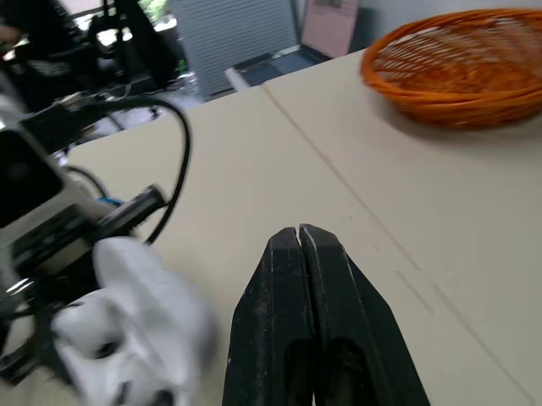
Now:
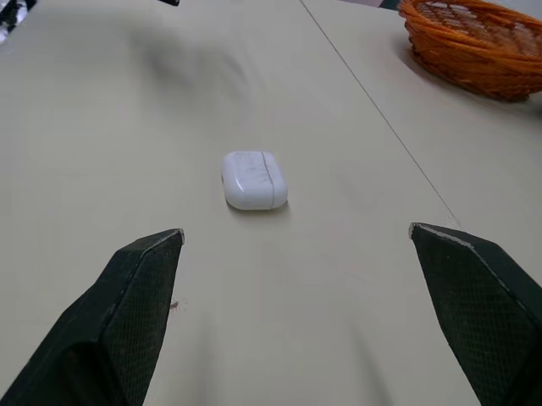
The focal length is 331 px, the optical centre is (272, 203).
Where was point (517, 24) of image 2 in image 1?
[501, 20]
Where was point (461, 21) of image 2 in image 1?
[434, 42]
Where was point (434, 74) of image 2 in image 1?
[426, 123]
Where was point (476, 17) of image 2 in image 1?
[449, 32]
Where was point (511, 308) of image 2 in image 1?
on the gripper
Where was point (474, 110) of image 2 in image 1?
[486, 155]
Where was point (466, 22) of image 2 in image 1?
[440, 41]
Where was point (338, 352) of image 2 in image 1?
out of view
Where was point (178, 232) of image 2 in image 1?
on the gripper
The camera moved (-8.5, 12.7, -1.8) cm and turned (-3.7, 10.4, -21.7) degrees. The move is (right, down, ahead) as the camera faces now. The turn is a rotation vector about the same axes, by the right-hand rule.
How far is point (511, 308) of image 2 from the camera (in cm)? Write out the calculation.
In image 1: it moves with the camera, so can't triangulate
Depth ≈ 6.1 cm
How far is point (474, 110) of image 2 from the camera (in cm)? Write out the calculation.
In image 1: (486, 155)
Lens distortion: small
Corrected for the turn = (486, 155) rotated by (3.7, -10.4, 21.7) degrees = (417, 204)
Shift in y = 204 − 110 = 94 px
Pixels from centre = 204 − 203 = 1 px
Depth = (focal length × move down − pixels from centre × move ahead) ÷ shift = (331 × 12.7 − 1 × (-1.8)) ÷ 94 = (4203.7 − (-1.8)) ÷ 94 = 4205.5 ÷ 94 = 44.7 cm
